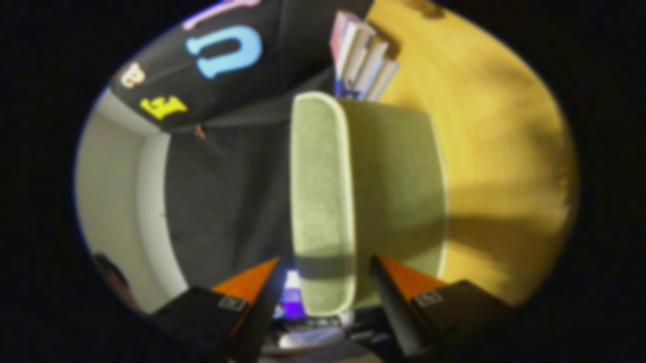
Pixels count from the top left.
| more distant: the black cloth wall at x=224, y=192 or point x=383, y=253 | the black cloth wall at x=224, y=192 |
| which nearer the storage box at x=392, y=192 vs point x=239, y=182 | the storage box at x=392, y=192 |
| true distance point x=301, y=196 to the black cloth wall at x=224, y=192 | 111.9 cm |
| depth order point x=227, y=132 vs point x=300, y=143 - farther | point x=227, y=132 |
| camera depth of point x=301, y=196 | 13.9 cm |
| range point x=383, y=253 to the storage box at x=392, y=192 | 7.2 cm |
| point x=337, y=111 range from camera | 14.3 cm |
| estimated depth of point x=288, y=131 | 107.7 cm |
